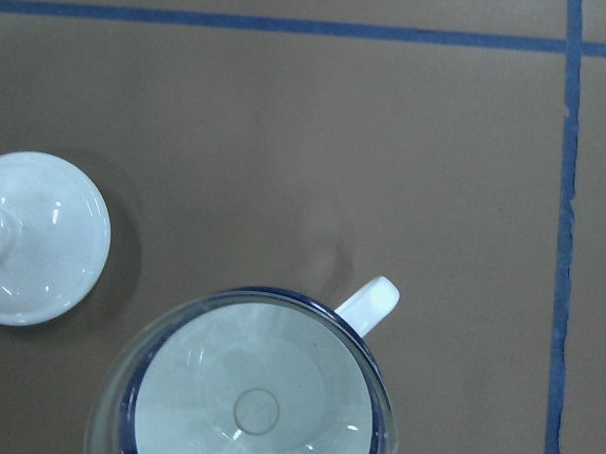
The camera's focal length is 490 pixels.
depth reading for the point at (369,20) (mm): 316
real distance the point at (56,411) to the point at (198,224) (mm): 143
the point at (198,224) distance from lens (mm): 308
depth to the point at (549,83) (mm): 308
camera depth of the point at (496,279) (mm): 298
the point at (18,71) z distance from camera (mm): 321
